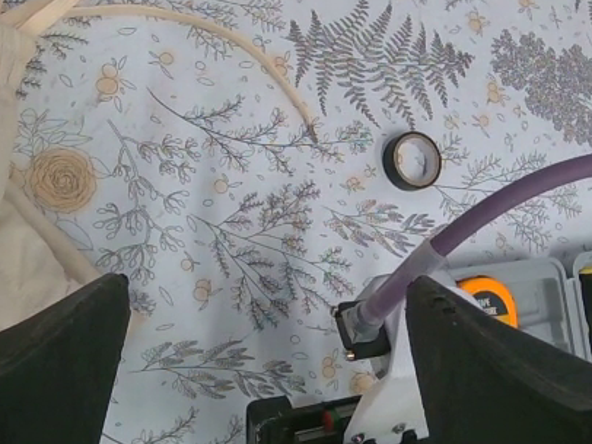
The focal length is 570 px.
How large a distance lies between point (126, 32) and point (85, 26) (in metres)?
0.03

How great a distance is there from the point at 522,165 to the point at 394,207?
0.416 ft

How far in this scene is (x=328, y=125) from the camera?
39.9 cm

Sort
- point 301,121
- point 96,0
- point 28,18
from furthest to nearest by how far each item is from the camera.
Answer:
point 301,121 → point 96,0 → point 28,18

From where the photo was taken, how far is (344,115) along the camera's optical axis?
1.326ft

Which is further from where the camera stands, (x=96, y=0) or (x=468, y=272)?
(x=468, y=272)

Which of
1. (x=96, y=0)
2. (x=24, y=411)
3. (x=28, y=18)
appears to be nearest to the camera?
(x=24, y=411)

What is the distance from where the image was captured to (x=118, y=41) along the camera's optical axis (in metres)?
0.35

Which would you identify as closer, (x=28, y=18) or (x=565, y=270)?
(x=28, y=18)

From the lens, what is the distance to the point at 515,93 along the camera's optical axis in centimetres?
46.5

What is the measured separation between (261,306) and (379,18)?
232mm

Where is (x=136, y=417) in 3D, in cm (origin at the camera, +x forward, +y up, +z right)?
(32.9, -11.4, -9.4)

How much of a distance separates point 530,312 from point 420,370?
0.34 meters

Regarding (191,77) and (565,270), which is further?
(565,270)

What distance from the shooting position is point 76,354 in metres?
0.11

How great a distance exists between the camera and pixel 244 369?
0.36m

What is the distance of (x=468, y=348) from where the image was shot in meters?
0.10

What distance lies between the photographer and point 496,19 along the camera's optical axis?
0.47 m

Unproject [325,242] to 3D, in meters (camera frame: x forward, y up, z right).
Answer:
(0.387, -0.014, 0.020)

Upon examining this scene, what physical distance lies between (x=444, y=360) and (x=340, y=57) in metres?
0.33

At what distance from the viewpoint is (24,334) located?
3.91 inches

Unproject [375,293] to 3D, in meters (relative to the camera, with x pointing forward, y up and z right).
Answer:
(0.225, -0.028, 0.031)

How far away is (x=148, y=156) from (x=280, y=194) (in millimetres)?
90
